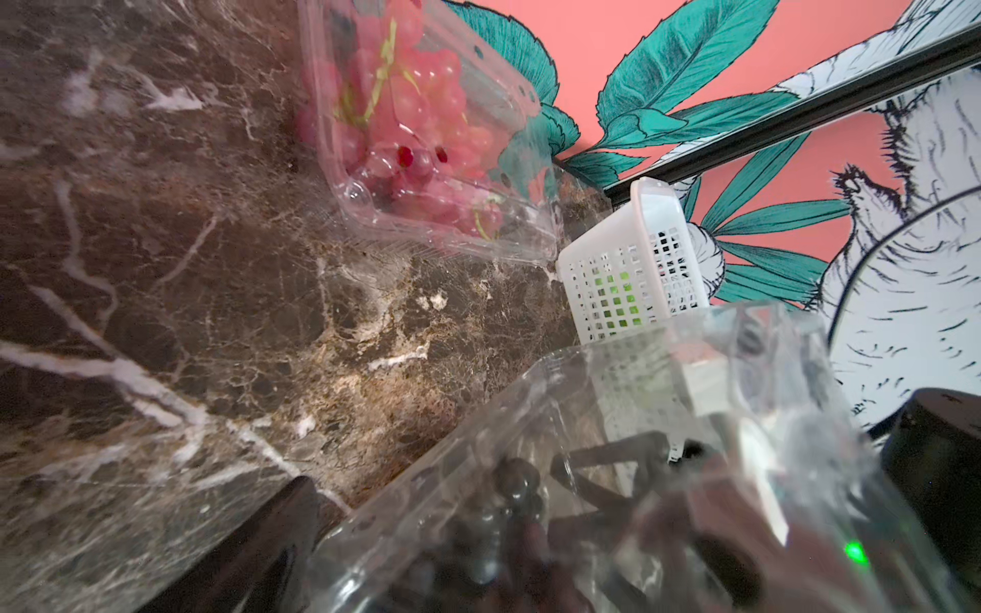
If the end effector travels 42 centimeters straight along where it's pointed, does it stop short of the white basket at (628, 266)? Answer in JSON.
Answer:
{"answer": false}
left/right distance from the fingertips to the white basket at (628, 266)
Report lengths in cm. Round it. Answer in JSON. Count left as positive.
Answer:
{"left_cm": -14}
